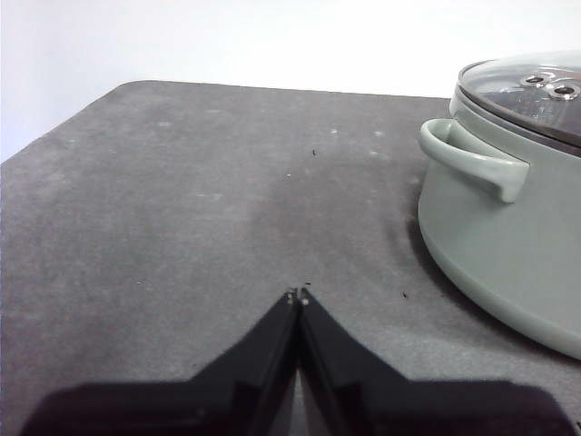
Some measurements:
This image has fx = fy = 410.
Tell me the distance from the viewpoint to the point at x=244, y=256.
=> Depth: 339 mm.
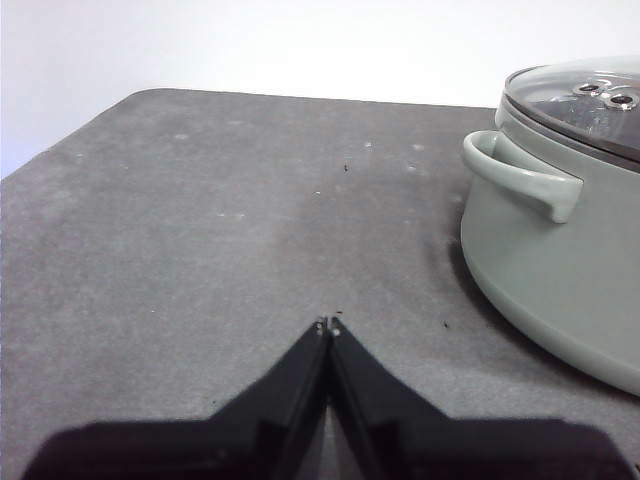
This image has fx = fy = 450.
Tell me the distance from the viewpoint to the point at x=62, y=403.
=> Depth: 246 mm.
